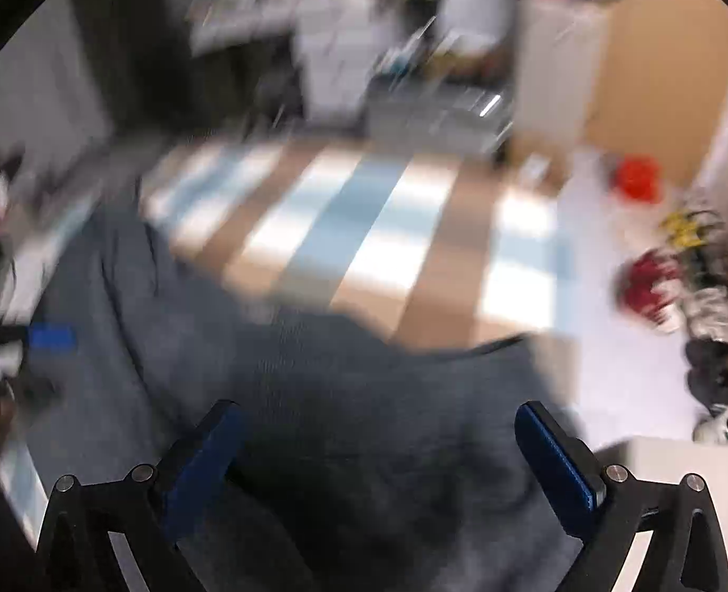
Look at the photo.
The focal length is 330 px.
### What's the camera depth reading for the surface at (498, 37)? Measure in mm. Answer in a sentence.
The surface at (498, 37) appears at a camera distance of 984 millimetres.

### So how far is the surface at (530, 432) from the surface at (498, 37)? Measure in mm. Answer in a sentence.
A string stretched from the surface at (530, 432) to the surface at (498, 37) would measure 1552 millimetres.

### What is the distance between the camera and the surface at (539, 82)? Measure in mm. Answer in a sentence.
The camera is separated from the surface at (539, 82) by 808 millimetres.

### Depth order question: does the surface at (214, 131) come after the surface at (471, 43) going away from the camera? Return a boolean.
true

### Find the depth of the surface at (344, 122). Measure in mm. Answer in a sentence.
Looking through the camera, the surface at (344, 122) is about 1265 millimetres away.

### Find the distance between the surface at (530, 432) and the camera. Measure in mm. Answer in a sentence.
The surface at (530, 432) has a depth from the camera of 91 millimetres.

### Please tell me the depth of the surface at (615, 185) as seen from the camera. Measure in mm. Answer in a sentence.
From where the picture was taken, the surface at (615, 185) is about 1044 millimetres away.

### Please determine how far apart the surface at (615, 185) and the surface at (214, 131) are. Measure in mm. Answer in a sentence.
The segment joining the surface at (615, 185) and the surface at (214, 131) has a length of 1989 millimetres.

